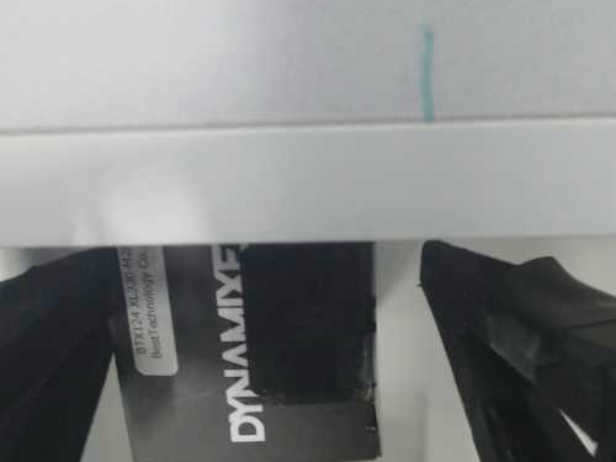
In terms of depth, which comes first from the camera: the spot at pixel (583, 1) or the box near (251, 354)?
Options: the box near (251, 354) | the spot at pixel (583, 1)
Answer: the spot at pixel (583, 1)
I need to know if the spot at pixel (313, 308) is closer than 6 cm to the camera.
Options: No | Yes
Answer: No
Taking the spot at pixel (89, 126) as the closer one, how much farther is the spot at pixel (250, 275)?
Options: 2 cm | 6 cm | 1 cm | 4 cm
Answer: 4 cm
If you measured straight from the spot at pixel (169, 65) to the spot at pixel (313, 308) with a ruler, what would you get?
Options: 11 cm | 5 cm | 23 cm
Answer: 5 cm
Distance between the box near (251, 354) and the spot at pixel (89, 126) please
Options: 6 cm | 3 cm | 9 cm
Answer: 6 cm
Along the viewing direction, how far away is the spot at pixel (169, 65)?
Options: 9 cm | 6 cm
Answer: 9 cm
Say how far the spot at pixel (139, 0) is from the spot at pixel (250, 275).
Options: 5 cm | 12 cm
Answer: 5 cm
